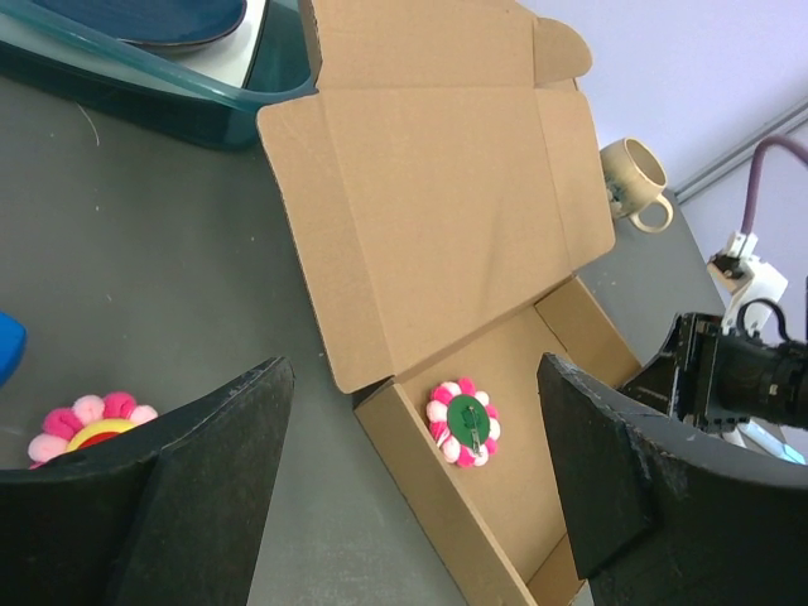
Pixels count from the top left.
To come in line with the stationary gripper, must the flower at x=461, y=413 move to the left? Yes.
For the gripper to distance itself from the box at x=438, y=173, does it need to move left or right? Left.
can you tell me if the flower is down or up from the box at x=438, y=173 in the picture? Down.
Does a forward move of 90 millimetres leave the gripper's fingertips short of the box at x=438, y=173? Yes.
